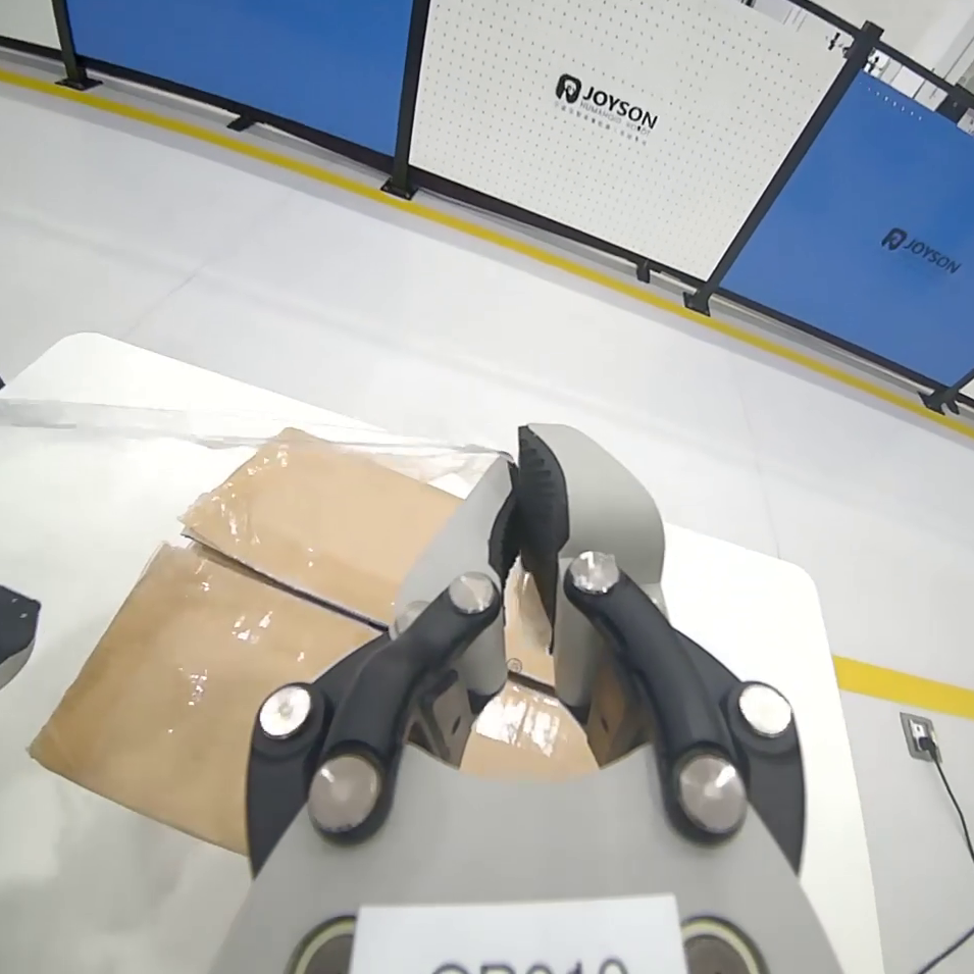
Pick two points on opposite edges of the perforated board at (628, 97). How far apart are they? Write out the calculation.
Real size ≈ 146.1 cm
Edge pixels: (429, 19), (782, 158)
Size in the image = sqrt((782 - 429)^2 + (158 - 19)^2) = 379 px
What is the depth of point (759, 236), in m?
2.171
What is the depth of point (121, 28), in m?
1.779
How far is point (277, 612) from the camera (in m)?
0.281
